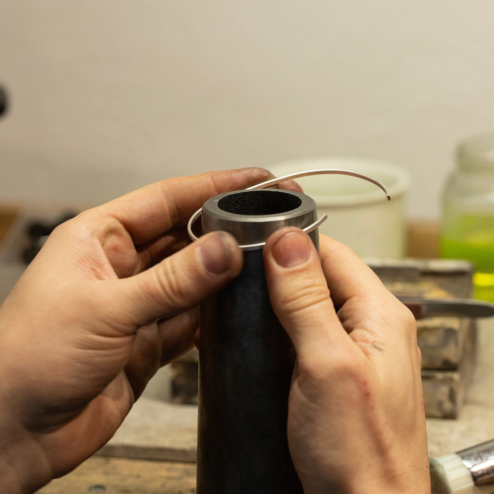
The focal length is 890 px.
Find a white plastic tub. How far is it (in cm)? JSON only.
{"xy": [357, 203], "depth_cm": 57.4}
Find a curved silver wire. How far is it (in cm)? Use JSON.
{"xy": [283, 179], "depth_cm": 42.5}
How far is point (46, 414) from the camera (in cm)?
38.5
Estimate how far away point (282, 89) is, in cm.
78.3
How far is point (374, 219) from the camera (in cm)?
58.9
